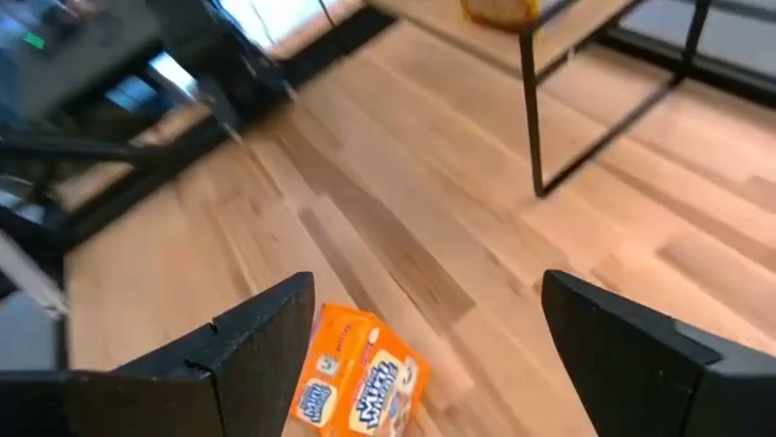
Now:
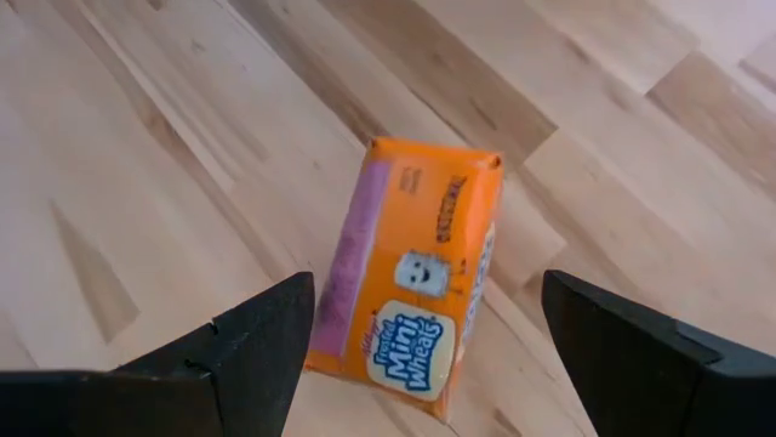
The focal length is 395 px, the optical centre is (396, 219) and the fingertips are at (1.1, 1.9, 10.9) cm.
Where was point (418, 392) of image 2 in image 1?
[316, 423]
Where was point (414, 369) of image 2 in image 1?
[315, 411]
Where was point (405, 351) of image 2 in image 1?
[313, 402]
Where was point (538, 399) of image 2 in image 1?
out of view
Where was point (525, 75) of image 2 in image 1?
[460, 270]
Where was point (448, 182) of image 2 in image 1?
[345, 324]
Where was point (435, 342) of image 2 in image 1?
[327, 398]
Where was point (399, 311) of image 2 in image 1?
[315, 382]
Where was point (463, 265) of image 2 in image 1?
[346, 362]
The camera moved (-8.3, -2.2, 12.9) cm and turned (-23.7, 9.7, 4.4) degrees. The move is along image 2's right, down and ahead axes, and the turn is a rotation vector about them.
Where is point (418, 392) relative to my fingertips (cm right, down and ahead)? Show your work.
In image 1: (316, 423)
Lens distortion: small
Without the rotation = (316, 423) rotated by (23.7, -9.7, -4.4) degrees = (265, 256)
Parallax in x = 265 − 418 = -153 px
Pixels from centre = 265 − 396 = -131 px
Depth = (focal length × move right − pixels from centre × move ahead) / parallax = (395 × (-8.3) − (-131) × 12.9) / (-153) = (-3278.5 − (-1689.9)) / (-153) = -1588.6 / (-153) = 10.4 cm
Right of the camera = (x − centre x) × depth / focal length = (418 − 396) × 10.4 / 395 = 0.6 cm
Down from the camera = (y − centre y) × depth / focal length = (392 − 219) × 10.4 / 395 = 4.6 cm
Offset = (right, down, depth) − fingertips = (0.6, 4.6, 10.4) − (1.1, 1.9, 10.9) = (-0.5, 2.7, -0.5) cm
Between the fingers? no
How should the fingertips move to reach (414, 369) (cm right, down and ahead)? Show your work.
In image 1: (315, 411)
Lens distortion: small
Without the rotation = (315, 411) rotated by (23.7, -9.7, -4.4) degrees = (262, 246)
Parallax in x = 262 − 414 = -152 px
Pixels from centre = 262 − 396 = -134 px
Depth = (focal length × move right − pixels from centre × move ahead) / parallax = (395 × (-8.3) − (-134) × 12.9) / (-152) = (-3278.5 − (-1728.6)) / (-152) = -1549.9 / (-152) = 10.2 cm
Right of the camera = (x − centre x) × depth / focal length = (414 − 396) × 10.2 / 395 = 0.5 cm
Down from the camera = (y − centre y) × depth / focal length = (369 − 219) × 10.2 / 395 = 3.9 cm
Offset = (right, down, depth) − fingertips = (0.5, 3.9, 10.2) − (1.1, 1.9, 10.9) = (-0.6, 2.0, -0.7) cm
Between the fingers? maybe
